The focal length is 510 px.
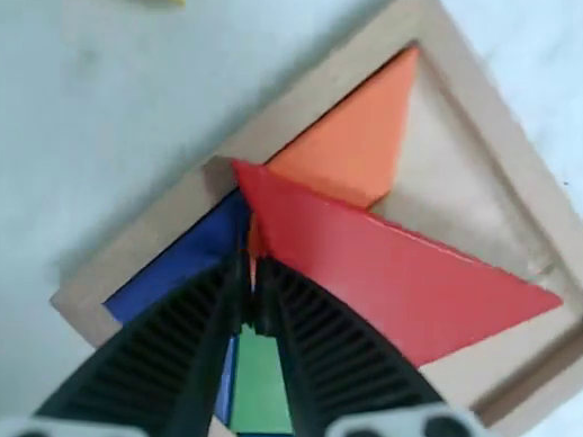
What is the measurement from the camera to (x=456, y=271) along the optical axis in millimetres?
152

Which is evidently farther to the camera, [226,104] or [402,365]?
[226,104]

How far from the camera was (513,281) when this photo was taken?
15.4 centimetres

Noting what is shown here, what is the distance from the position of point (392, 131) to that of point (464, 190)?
3.1 cm

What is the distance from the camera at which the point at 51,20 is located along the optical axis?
133 millimetres

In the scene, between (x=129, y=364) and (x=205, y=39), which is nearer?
(x=129, y=364)

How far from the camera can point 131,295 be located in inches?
5.88

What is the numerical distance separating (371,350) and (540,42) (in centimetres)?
10.5

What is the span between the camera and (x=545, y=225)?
0.502 feet

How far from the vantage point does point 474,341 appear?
159 mm

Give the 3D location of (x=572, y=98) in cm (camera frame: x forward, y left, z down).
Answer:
(15.0, -8.2, -3.5)

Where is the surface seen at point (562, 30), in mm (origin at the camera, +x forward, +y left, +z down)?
(146, -77, -53)

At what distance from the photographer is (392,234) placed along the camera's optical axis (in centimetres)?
14.7

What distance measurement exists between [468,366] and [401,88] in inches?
3.69

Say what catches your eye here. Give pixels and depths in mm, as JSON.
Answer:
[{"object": "orange triangle", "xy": [359, 139], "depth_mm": 143}, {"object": "square wooden tray", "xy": [511, 163], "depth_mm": 147}, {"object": "large red triangle", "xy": [388, 269], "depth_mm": 150}]

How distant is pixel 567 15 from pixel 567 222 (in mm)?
60

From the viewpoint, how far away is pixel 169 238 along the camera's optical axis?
0.146m

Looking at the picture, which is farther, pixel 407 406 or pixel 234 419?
pixel 234 419
